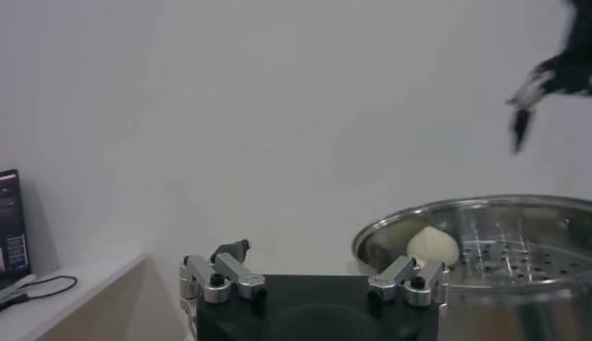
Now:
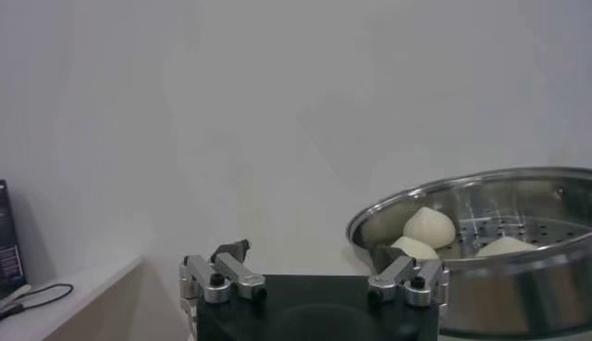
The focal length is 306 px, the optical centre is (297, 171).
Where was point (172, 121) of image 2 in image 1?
[184, 123]
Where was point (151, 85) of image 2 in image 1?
[166, 86]
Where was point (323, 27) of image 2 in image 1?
[339, 40]
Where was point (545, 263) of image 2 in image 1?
[549, 297]
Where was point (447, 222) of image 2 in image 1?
[451, 242]
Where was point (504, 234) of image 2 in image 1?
[508, 259]
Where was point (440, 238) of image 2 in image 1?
[443, 258]
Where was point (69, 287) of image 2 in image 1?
[73, 280]
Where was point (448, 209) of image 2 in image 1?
[452, 230]
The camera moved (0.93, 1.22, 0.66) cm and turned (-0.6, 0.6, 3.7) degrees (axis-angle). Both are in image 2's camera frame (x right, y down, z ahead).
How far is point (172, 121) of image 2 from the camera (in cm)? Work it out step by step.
Match in image 1: (184, 123)
Lens distortion: small
Corrected for the turn = (184, 123) rotated by (0.6, -0.6, -3.7) degrees = (177, 127)
Shift in y = 127 - 121 = 6 px, too small to triangulate
Estimated depth ~ 68.3 cm
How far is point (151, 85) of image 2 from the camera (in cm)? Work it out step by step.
Match in image 1: (166, 86)
Lens distortion: small
Corrected for the turn = (166, 86) rotated by (0.6, -0.6, -3.7) degrees = (156, 91)
Shift in y = 91 - 85 = 6 px, too small to triangulate
Estimated depth ~ 67.6 cm
